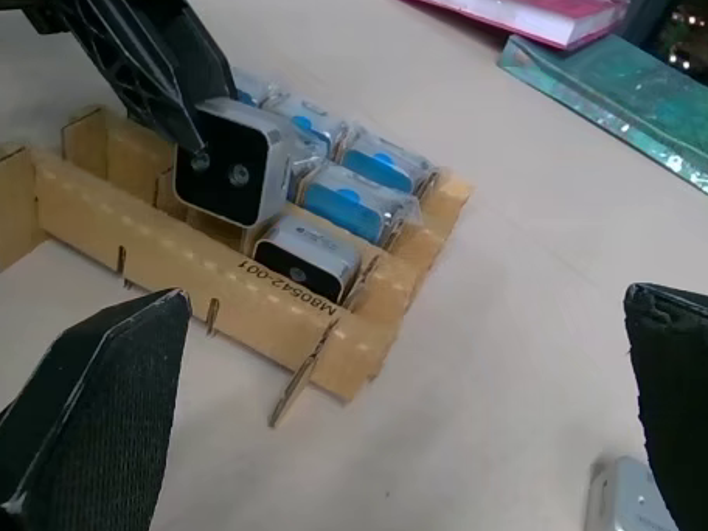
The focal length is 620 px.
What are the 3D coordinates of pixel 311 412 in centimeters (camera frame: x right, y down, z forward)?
(-1.8, 6.1, 25.4)

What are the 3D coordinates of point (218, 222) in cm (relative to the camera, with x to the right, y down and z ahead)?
(-5.9, -1.8, 26.5)

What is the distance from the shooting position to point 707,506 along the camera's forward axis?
7.5cm

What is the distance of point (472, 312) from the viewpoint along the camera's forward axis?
335mm

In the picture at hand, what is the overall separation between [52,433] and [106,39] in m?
0.183

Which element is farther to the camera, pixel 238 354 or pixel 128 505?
pixel 238 354

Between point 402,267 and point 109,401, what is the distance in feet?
0.693

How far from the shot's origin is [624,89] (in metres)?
0.577

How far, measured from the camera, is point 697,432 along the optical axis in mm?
77

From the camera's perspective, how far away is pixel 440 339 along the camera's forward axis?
311 millimetres

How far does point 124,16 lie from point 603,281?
31.2 cm

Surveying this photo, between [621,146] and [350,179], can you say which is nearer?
[350,179]

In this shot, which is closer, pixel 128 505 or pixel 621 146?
pixel 128 505

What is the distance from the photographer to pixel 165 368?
9.1 centimetres

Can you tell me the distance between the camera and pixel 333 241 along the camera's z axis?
0.267m

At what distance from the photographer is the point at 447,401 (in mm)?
281

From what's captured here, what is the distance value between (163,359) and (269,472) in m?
0.152

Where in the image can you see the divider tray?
[170,277]
